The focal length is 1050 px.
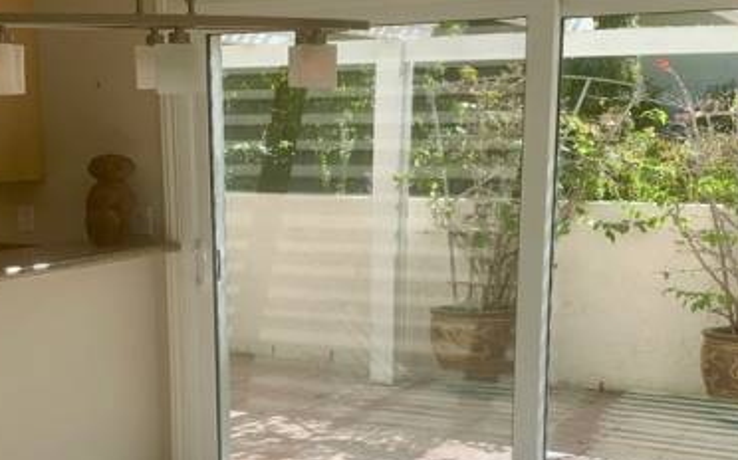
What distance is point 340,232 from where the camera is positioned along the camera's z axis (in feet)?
13.0

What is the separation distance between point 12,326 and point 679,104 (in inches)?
92.0

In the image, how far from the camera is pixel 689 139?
349 cm

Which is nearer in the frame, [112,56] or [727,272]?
[727,272]

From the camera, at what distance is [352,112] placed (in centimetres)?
389

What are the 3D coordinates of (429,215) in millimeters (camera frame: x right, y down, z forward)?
(213, -49, 3821)

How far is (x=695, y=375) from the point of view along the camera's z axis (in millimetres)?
3582

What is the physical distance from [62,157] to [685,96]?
2.40 meters

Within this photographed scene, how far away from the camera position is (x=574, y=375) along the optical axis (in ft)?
12.1

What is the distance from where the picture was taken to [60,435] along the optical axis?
3774 millimetres

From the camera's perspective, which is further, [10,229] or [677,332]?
[10,229]

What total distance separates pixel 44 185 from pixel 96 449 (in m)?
1.14

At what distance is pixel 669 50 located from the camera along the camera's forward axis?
347 centimetres

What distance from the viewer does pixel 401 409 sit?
397cm

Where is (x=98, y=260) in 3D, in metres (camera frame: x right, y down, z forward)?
(-0.98, 0.11, 3.75)

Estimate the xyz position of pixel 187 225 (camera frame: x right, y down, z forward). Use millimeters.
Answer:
(-717, -19, 4115)

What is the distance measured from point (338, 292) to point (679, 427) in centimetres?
131

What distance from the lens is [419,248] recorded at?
3.85m

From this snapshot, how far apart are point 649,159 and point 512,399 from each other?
0.94 metres

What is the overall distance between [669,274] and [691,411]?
49cm
